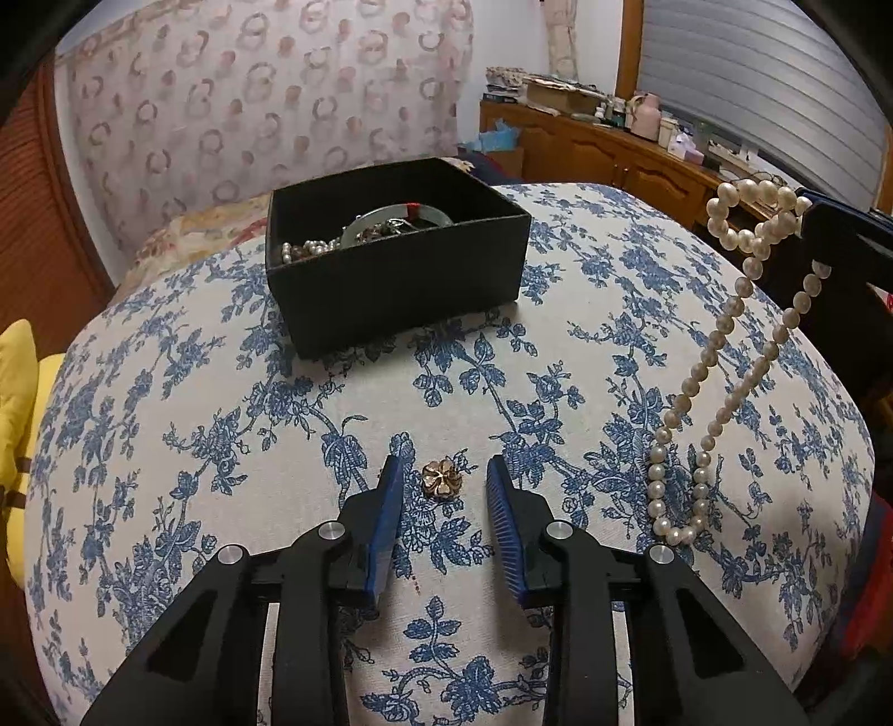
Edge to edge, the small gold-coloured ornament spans 1.5 centimetres.
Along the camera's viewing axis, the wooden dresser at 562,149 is 132.5 centimetres out.
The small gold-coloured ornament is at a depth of 12.5 centimetres.
